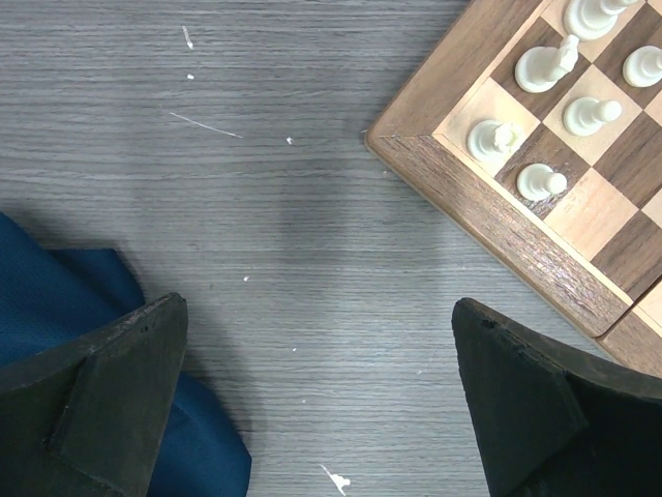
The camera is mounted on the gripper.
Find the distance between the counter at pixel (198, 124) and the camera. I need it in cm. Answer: Looks like 21.7 cm.
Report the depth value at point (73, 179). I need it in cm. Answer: Roughly 22.2 cm from the viewpoint.
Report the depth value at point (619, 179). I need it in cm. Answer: Approximately 19.5 cm.
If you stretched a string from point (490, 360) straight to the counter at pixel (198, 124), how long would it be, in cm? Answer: I get 17.2 cm.
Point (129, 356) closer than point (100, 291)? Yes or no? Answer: Yes.
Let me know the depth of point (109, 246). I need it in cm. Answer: Roughly 22.8 cm from the viewpoint.
